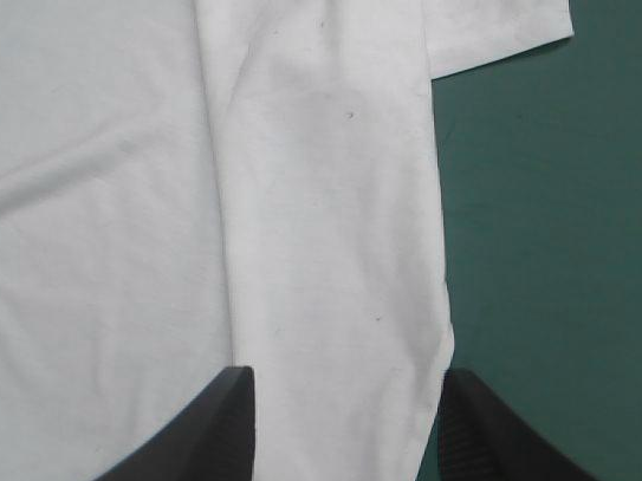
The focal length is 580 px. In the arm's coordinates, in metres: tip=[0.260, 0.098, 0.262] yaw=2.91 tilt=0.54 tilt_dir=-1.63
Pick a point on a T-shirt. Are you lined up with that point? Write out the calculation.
T-shirt: at (201, 177)
Where the gripper would land: (374, 380)
Offset right in the picture ≈ -0.097 m
Offset up in the picture ≈ 0.106 m
Picture right, in the arm's axes = (cos(yaw), sin(yaw)) = (cos(2.91), sin(2.91)) = (-0.973, 0.230)
Picture up, in the arm's axes = (-sin(yaw), cos(yaw)) = (-0.230, -0.973)
Move = offset right × picture right + offset up × picture up = -0.097 × (-0.973, 0.230) + 0.106 × (-0.230, -0.973) = (0.070, -0.125) m
Target = tip + move = (0.260, 0.098) + (0.070, -0.125) = (0.330, -0.027) m
Distance to move = √(0.070² + (-0.125)²) = 0.143 m
Lined up (within 0.02 m)? 0.143 ≥ 0.02, so no
